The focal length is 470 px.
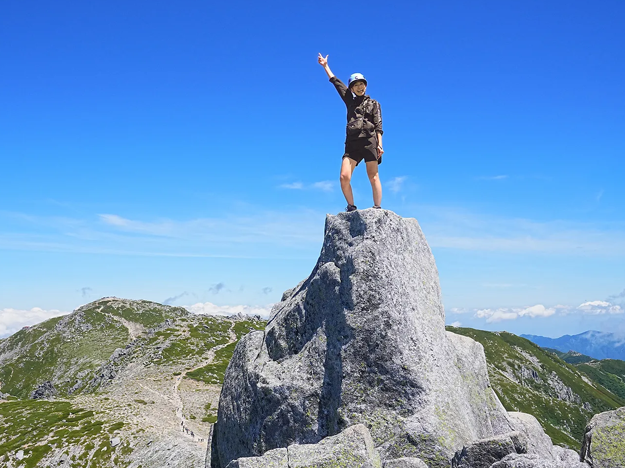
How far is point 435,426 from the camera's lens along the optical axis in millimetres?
16212

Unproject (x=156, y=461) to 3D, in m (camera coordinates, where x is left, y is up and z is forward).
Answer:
(16.27, -23.91, 46.38)

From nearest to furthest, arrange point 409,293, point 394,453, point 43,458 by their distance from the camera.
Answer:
point 394,453 → point 409,293 → point 43,458

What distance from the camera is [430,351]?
715 inches

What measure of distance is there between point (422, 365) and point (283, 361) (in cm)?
573

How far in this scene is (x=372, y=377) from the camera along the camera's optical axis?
17.1 metres

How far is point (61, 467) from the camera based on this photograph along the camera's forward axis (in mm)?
60091

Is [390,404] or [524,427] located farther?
[524,427]

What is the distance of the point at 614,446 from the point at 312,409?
9.47 m

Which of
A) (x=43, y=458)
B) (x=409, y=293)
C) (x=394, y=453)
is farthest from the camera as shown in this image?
(x=43, y=458)

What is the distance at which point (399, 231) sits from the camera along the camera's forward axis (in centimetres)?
2028

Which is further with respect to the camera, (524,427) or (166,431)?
(166,431)

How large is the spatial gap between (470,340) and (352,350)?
7572 millimetres

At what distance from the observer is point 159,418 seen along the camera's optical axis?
74730 mm

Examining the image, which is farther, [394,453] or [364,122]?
[364,122]

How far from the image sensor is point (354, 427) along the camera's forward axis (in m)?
12.4

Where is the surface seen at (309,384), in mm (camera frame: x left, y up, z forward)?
(144, -5885, 18013)

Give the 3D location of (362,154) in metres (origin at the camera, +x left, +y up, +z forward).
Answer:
(-2.15, 3.45, 21.04)

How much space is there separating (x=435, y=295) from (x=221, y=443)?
11.8 metres

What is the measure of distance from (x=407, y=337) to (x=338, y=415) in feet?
12.7

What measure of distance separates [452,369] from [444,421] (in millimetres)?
2927

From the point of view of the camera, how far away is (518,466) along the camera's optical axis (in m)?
11.6

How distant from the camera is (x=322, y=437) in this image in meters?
17.1
